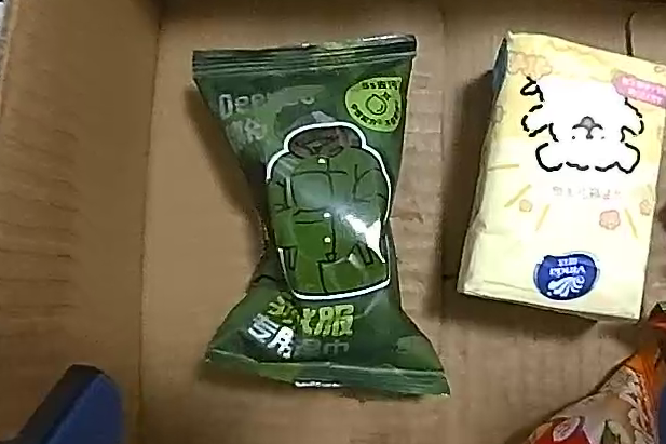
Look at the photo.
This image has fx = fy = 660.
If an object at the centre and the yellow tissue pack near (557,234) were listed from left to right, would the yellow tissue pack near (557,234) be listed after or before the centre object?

After

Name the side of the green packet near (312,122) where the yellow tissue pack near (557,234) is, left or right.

Right

